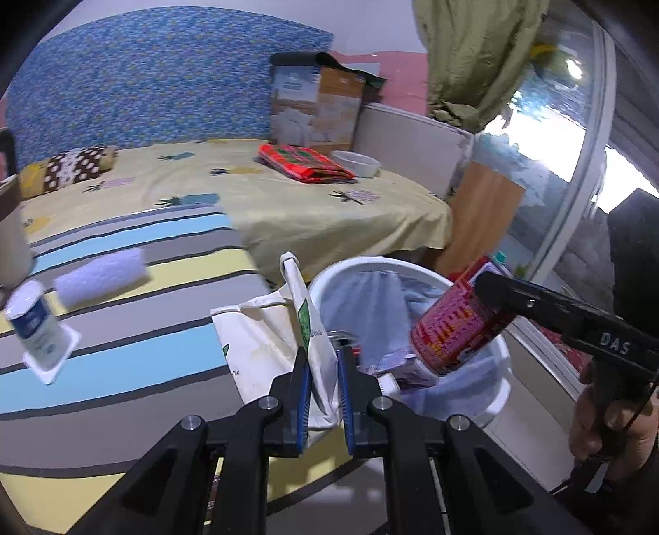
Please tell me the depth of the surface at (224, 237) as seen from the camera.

303 millimeters

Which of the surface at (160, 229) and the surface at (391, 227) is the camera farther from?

the surface at (391, 227)

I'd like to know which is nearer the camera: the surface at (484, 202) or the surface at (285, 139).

the surface at (484, 202)

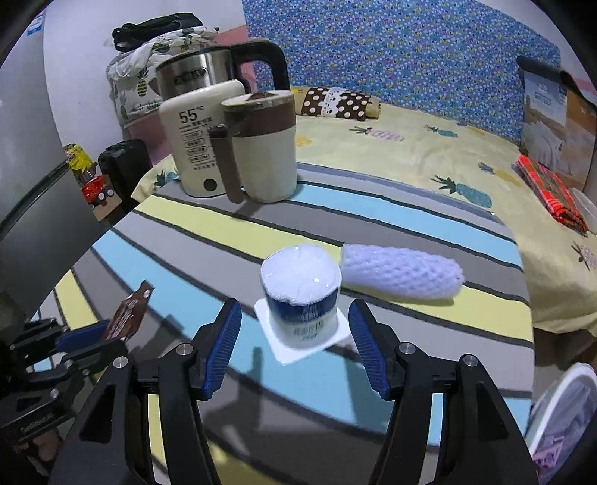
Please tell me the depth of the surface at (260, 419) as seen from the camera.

122 millimeters

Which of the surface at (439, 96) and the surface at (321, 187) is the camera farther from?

the surface at (439, 96)

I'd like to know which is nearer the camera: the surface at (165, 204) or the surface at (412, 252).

the surface at (412, 252)

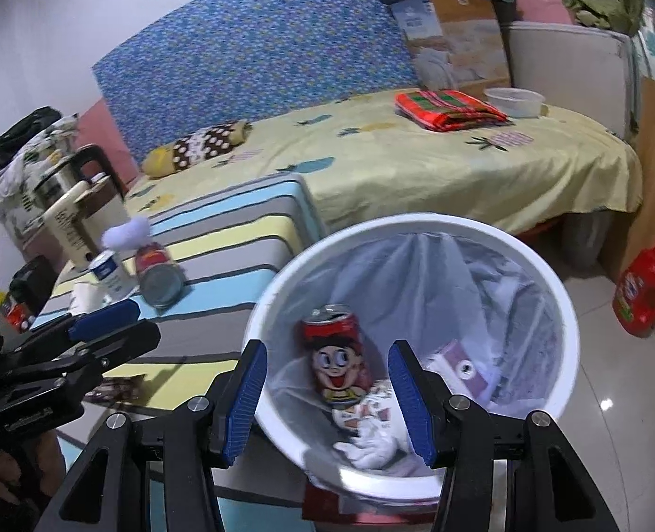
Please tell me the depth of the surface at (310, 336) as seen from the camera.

253 millimeters

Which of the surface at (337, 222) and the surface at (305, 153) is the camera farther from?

the surface at (305, 153)

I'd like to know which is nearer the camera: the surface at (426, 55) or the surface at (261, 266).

the surface at (261, 266)

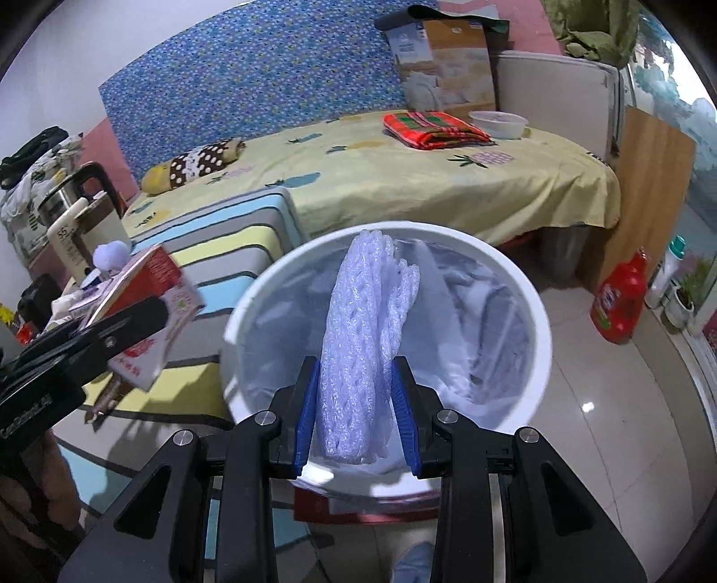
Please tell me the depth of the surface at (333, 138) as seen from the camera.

962 millimeters

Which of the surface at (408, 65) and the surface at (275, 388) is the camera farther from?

the surface at (408, 65)

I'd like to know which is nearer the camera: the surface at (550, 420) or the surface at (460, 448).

the surface at (460, 448)

